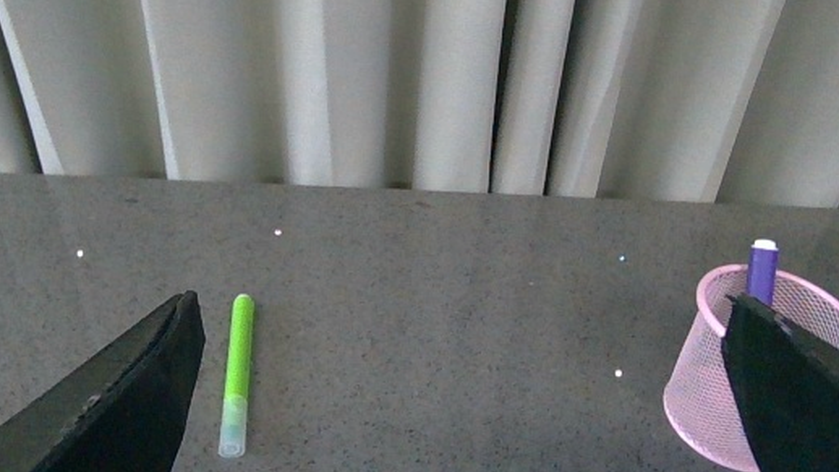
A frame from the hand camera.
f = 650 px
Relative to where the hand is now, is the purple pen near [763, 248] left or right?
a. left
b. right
b. right
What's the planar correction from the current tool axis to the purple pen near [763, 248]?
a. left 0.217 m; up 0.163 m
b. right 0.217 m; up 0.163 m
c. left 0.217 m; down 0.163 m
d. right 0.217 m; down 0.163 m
d. right 0.217 m; down 0.163 m
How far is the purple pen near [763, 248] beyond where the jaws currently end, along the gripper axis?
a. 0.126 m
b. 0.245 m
b. 0.245 m
